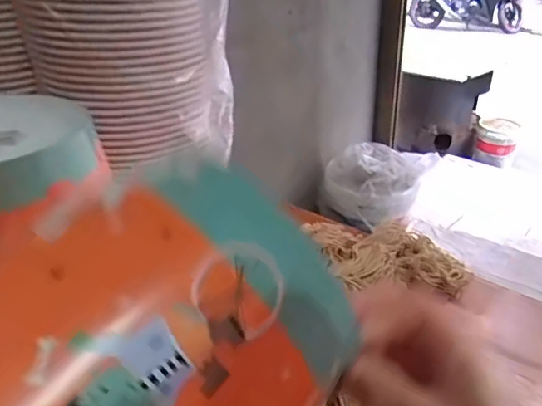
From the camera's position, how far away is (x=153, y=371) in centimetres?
15.0

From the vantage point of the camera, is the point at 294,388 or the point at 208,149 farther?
the point at 208,149

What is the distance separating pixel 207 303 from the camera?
0.531ft

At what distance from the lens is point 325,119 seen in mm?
1461

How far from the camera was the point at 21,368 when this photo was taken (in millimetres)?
143

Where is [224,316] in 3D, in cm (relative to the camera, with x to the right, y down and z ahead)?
(-1.4, 3.7, 16.2)

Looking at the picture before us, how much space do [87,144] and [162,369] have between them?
236 mm

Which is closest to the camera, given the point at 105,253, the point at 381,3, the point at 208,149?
the point at 105,253

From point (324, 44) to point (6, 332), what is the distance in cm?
133.0

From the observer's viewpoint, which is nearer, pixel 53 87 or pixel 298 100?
pixel 53 87

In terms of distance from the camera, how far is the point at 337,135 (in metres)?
1.503

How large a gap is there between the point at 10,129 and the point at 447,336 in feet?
1.027

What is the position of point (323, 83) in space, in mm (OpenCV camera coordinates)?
(157, -341, 1409)

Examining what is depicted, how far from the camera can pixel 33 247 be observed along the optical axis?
0.173 m

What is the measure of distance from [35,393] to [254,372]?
0.200ft

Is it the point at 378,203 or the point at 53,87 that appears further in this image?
the point at 378,203

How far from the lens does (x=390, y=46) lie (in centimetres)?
166.6

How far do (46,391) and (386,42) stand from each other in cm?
173.9

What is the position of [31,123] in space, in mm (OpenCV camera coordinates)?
(-160, -54, 373)

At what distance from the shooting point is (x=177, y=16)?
19.69 inches

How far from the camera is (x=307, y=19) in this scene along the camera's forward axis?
130.3cm

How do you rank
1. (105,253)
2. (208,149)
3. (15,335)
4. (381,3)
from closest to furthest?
1. (15,335)
2. (105,253)
3. (208,149)
4. (381,3)

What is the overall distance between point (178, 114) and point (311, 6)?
0.918 m
